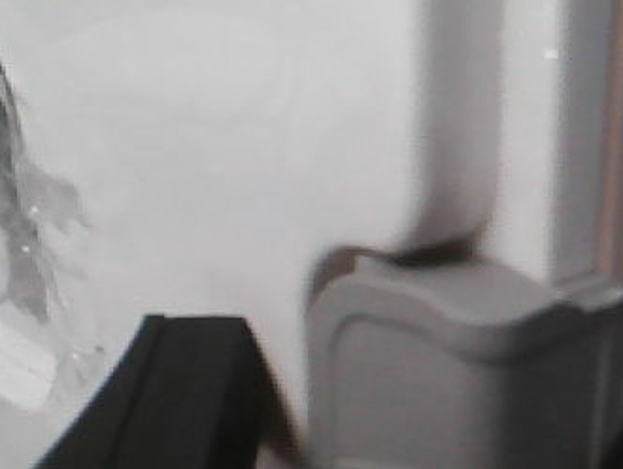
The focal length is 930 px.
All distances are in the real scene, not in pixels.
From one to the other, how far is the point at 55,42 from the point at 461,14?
2.35 inches

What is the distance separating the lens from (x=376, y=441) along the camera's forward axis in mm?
97

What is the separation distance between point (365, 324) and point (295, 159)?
2.0 centimetres

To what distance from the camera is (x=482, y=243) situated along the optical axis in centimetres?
9.3

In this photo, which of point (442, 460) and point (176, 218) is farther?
point (176, 218)

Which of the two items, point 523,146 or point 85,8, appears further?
point 85,8

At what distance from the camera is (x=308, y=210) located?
10.2 centimetres

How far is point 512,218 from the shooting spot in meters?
0.090

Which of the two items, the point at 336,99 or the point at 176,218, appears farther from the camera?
the point at 176,218

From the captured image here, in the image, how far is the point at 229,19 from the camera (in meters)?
0.101

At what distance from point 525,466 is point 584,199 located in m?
0.025

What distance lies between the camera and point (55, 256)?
156 mm

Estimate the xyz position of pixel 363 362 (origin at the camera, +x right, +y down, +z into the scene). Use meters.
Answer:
(0.005, 0.013, 0.095)

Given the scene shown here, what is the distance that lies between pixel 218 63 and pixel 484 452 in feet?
0.166

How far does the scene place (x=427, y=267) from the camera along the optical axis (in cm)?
9.3

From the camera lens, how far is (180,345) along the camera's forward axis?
0.103 m

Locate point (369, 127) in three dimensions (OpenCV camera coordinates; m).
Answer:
(0.006, -0.010, 0.091)

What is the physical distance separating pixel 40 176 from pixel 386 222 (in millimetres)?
72

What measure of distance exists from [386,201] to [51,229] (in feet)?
0.252

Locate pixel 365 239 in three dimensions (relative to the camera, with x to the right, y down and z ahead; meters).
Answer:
(0.005, 0.001, 0.096)

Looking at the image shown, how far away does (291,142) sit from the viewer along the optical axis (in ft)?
0.332
